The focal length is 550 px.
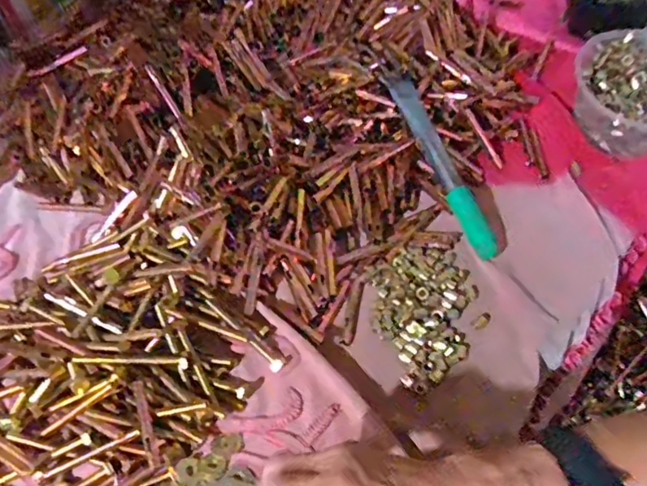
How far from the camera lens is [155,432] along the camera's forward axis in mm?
500

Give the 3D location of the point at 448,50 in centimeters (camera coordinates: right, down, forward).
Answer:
(17.0, -25.3, 80.0)

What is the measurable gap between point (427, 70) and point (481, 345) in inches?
14.99

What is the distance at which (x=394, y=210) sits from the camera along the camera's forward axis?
2.182ft

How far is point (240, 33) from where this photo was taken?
2.817 feet

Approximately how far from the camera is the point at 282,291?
2.004ft

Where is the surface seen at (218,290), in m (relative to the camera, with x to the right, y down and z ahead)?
(-0.112, 0.053, 0.589)

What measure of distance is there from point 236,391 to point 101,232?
29.5 cm

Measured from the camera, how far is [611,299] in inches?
24.39

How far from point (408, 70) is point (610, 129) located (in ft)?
0.844

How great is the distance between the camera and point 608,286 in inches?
24.28

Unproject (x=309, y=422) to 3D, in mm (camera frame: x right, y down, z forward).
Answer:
(-14, 174, 513)

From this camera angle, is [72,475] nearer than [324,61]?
Yes

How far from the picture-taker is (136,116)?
0.788 m

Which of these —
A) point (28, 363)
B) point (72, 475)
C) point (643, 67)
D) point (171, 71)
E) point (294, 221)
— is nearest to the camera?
point (72, 475)

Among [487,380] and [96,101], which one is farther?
[96,101]

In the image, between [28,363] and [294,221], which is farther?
[294,221]

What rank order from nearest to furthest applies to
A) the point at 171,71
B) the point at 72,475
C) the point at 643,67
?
the point at 72,475
the point at 643,67
the point at 171,71

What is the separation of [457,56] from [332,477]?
63.6 centimetres

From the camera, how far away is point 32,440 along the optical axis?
50.7cm

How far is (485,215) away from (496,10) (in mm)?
375

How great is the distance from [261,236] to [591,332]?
38.7 cm

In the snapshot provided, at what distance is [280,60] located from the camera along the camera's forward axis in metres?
0.835
